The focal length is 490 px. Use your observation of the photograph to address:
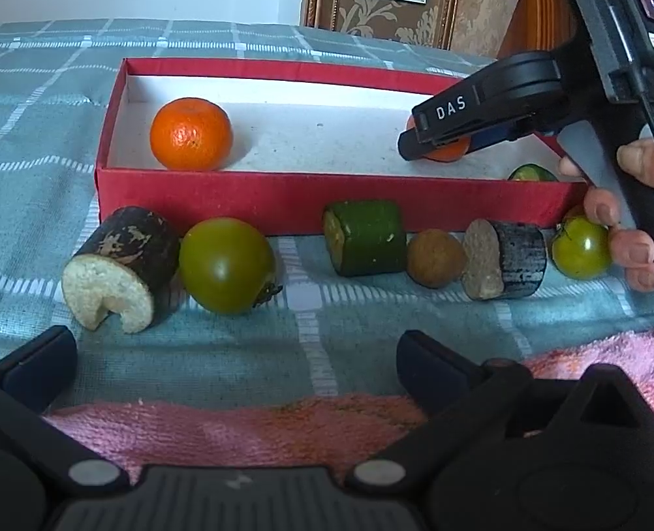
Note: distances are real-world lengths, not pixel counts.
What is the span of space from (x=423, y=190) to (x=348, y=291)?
6.4 centimetres

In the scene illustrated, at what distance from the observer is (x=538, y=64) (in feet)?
0.61

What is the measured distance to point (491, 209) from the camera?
0.25m

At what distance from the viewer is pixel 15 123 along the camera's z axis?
272 millimetres

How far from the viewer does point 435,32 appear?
1.02 m

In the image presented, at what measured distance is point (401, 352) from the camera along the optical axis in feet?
0.47

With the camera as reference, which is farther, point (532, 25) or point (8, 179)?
point (532, 25)

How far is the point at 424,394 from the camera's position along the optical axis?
127 mm

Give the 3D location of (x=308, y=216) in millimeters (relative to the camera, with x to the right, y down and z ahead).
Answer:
(-8, -22, 215)

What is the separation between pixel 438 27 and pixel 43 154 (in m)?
1.01

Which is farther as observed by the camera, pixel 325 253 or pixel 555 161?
pixel 555 161

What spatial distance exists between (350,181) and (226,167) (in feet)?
0.29

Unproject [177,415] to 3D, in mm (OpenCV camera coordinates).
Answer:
(-39, 42, 124)

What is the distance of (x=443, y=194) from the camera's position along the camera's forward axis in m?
0.23

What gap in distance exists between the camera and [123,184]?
0.18m

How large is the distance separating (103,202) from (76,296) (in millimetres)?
52

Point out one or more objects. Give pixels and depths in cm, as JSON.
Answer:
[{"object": "pink towel", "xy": [251, 426], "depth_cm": 12.5}, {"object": "box", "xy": [316, 194], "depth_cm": 20.9}, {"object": "small brown round fruit", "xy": [437, 257], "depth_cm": 20.1}, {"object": "green cut chunk", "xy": [365, 237], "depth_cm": 19.5}, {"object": "smaller green tomato", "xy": [581, 246], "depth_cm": 22.7}, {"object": "loose orange", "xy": [190, 134], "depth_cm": 22.9}]

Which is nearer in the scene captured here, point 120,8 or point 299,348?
point 299,348
